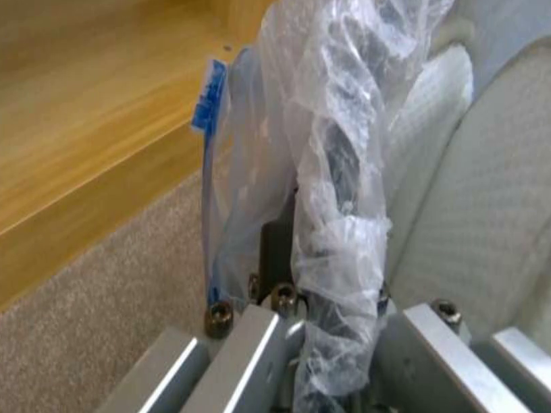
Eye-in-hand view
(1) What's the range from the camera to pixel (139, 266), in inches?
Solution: 16in.
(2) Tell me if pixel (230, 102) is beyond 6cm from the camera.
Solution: Yep.
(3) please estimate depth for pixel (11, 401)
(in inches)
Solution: 12in.
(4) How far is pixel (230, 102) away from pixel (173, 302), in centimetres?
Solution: 30cm.
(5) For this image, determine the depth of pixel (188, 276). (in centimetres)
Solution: 43cm.
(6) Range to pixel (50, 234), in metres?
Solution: 0.34m.
